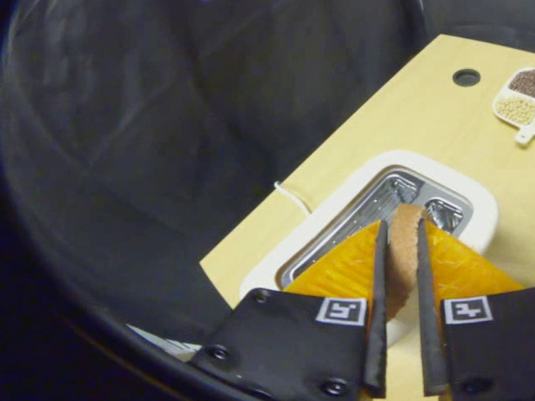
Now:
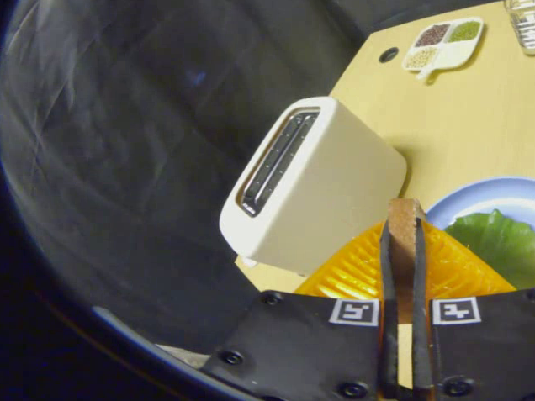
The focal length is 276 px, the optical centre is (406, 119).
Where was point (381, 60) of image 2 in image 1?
[455, 79]
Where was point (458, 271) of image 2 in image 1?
on the gripper
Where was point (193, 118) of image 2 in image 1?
[191, 65]
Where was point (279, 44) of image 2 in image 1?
[332, 7]
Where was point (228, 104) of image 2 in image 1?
[241, 60]
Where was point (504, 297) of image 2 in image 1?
on the gripper
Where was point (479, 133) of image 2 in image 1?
out of view
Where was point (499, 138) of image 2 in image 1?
out of view
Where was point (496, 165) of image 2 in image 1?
out of view
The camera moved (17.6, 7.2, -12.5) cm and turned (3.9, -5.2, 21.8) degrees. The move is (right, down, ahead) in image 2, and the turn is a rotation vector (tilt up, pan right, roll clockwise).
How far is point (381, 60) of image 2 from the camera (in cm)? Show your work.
Match in image 1: (455, 79)
Lens distortion: too large to triangulate
Estimated depth ≈ 66.5 cm
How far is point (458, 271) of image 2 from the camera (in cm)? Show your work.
Match in image 1: it moves with the camera, so can't triangulate
Estimated depth ≈ 8.8 cm
